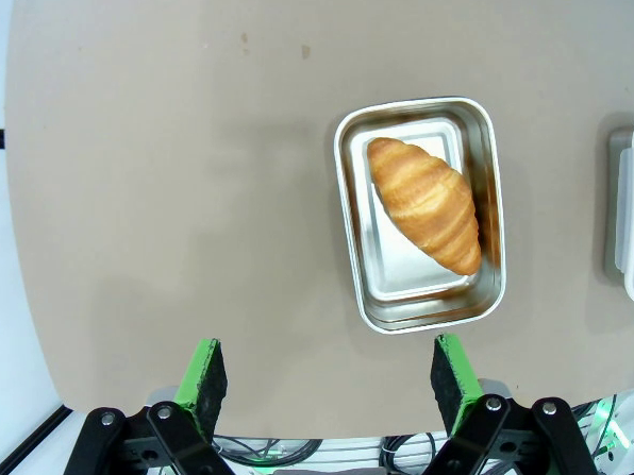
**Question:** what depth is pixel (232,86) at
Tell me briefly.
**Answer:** Looks like 33.0 centimetres.

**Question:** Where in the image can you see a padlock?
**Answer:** I can't see the padlock here.

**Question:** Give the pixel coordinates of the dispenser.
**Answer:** I can't find the dispenser in this picture.

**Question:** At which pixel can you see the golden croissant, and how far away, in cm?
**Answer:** (428,202), 29.3 centimetres

